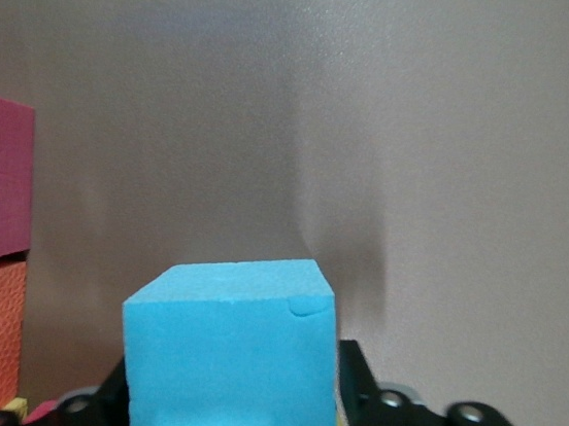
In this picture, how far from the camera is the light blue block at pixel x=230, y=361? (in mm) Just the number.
105
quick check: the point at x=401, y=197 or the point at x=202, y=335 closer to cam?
point at x=202, y=335
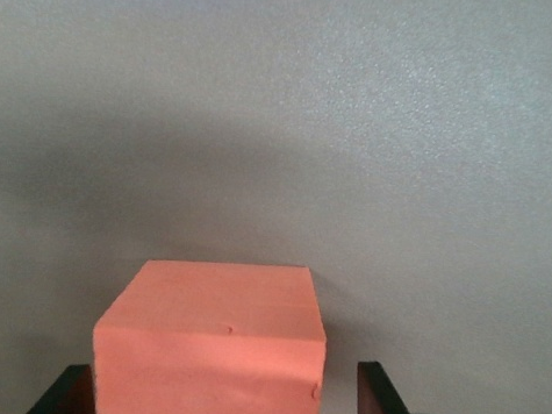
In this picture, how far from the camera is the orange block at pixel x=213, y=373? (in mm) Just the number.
115
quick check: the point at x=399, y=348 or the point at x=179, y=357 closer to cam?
point at x=179, y=357
